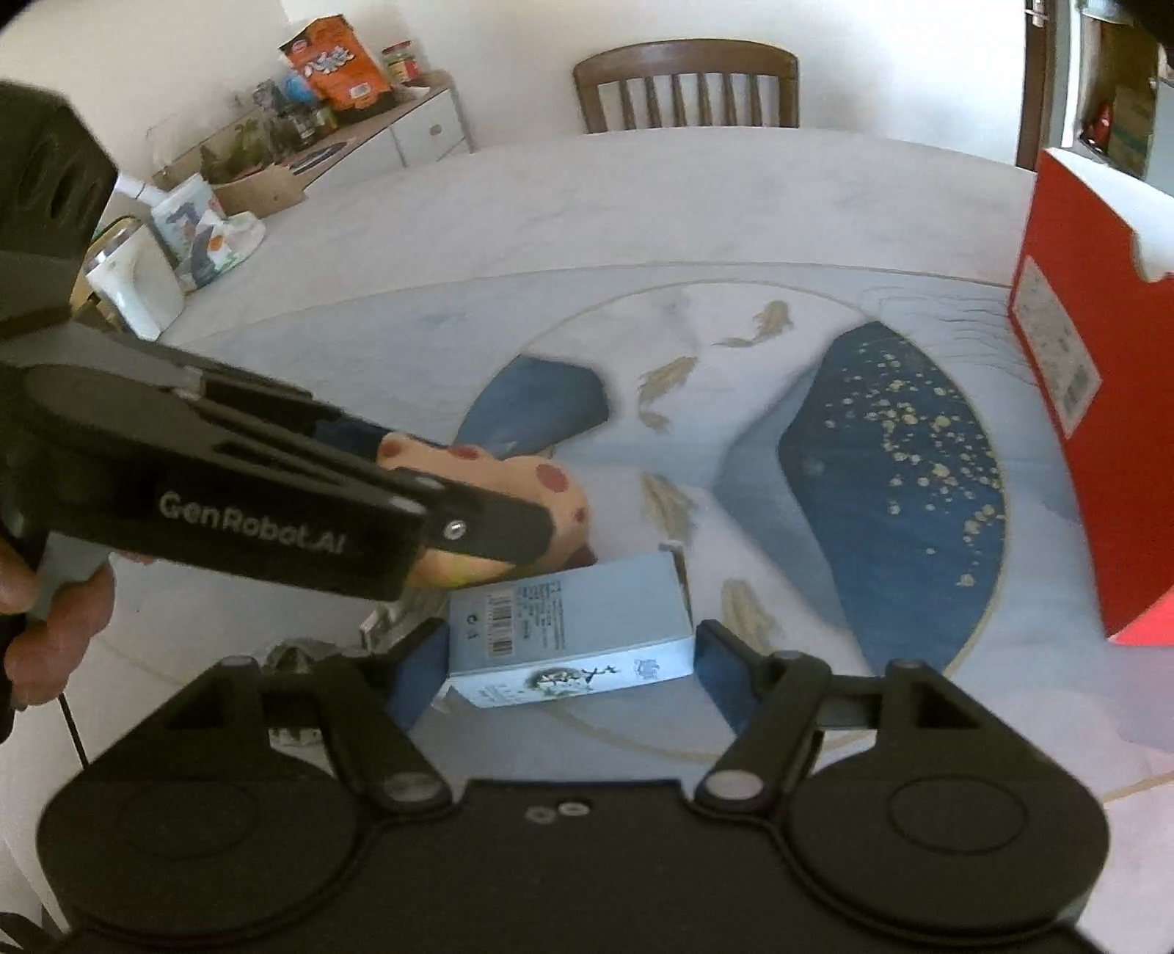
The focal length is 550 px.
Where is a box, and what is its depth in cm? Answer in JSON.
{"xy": [601, 627], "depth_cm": 13.7}
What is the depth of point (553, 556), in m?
0.171
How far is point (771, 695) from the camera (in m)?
0.080
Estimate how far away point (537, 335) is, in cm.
28.9
